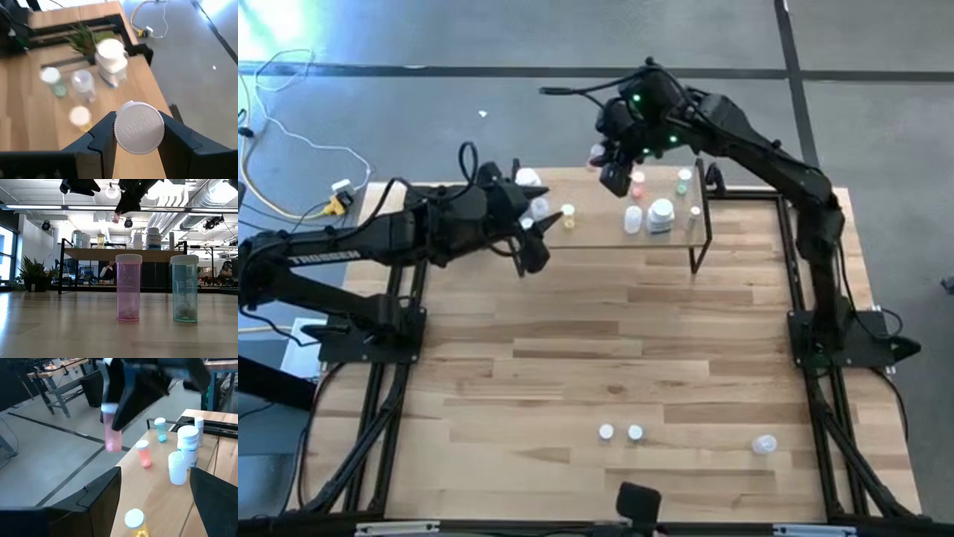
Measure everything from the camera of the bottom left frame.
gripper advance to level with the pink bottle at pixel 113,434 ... 11.4 cm
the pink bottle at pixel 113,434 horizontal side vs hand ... Left
